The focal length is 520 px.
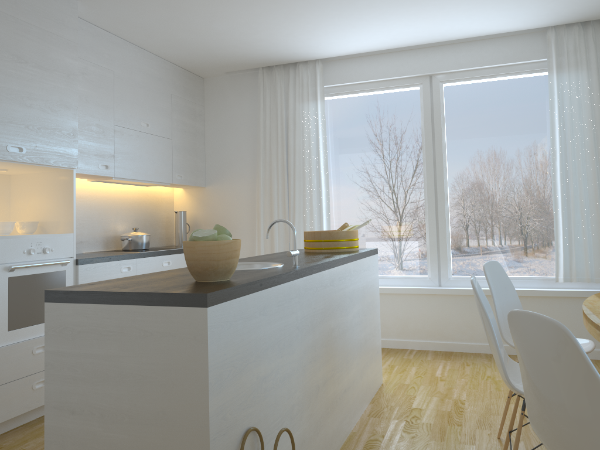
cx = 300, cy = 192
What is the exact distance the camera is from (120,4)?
3614 mm

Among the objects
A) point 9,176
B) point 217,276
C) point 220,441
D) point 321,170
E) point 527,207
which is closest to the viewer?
point 220,441

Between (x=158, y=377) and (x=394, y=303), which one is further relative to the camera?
(x=394, y=303)

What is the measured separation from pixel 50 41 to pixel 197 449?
9.19 feet

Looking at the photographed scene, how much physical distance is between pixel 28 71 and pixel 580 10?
12.9 ft

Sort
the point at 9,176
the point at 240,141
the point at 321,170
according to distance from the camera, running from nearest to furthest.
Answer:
the point at 9,176
the point at 321,170
the point at 240,141

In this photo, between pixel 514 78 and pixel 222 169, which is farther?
pixel 222 169

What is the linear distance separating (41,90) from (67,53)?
0.37 meters

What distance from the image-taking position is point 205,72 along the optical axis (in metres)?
5.29

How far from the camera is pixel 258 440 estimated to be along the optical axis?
1.74 metres

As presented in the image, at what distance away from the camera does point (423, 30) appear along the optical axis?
14.0 feet

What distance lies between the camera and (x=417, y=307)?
15.1ft

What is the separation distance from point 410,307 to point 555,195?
1540mm

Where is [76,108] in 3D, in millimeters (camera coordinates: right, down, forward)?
(-1499, -564, 3477)

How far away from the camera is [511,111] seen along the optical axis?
451 centimetres

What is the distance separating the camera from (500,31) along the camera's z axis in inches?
172

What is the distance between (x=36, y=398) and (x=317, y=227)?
2.68m

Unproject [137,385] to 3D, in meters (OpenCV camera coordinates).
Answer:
(-0.48, 0.57, 1.54)

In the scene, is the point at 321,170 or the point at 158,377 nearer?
the point at 158,377

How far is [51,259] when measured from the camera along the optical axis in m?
3.27

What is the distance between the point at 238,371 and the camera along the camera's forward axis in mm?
1634

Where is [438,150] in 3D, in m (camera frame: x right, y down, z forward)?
(1.25, -0.38, 4.67)

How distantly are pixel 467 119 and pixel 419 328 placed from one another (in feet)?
6.25
